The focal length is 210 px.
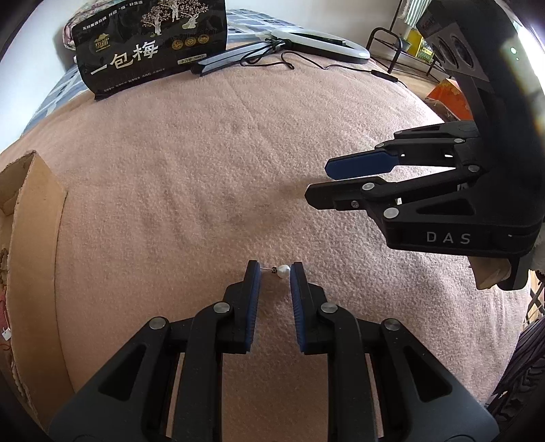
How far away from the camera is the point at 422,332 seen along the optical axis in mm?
114

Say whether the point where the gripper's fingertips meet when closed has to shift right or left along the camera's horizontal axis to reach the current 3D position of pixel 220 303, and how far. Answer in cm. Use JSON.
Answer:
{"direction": "left", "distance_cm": 2.1}

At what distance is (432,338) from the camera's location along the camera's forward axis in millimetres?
111

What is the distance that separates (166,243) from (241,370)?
9.5 centimetres

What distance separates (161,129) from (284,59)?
0.262 m

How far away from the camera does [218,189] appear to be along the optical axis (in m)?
0.154

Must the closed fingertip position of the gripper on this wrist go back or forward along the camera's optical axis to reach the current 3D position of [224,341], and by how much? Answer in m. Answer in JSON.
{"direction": "back", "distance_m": 0.066}

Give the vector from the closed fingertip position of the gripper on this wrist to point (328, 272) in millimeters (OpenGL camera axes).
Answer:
(37, -4, -2)

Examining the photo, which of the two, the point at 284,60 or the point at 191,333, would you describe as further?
the point at 284,60

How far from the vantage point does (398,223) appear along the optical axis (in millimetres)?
75

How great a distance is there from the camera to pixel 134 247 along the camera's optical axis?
0.124 meters

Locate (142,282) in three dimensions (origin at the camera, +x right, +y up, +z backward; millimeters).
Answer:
(-85, -45, -114)

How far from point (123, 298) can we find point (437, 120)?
20.77 inches

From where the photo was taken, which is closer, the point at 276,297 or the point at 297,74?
the point at 276,297

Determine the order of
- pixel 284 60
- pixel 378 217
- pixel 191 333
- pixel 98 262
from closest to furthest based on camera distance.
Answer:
pixel 191 333 → pixel 378 217 → pixel 98 262 → pixel 284 60

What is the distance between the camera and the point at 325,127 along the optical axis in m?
0.206

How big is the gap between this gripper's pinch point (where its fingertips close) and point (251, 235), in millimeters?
26

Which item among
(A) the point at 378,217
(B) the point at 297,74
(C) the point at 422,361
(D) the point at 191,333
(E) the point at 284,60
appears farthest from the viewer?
(E) the point at 284,60

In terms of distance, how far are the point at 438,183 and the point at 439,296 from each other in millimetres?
121

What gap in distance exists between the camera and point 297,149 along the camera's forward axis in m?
0.184

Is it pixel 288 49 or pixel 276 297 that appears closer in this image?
pixel 276 297

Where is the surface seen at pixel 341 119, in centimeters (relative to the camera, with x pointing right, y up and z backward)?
(7.9, 11.0, -21.8)

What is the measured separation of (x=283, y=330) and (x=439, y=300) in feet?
0.453

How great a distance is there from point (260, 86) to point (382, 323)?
27.8 centimetres

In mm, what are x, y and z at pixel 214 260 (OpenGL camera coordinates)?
(-37, -29, -128)

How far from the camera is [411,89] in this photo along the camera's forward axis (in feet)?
4.025

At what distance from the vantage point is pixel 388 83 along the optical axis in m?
0.328
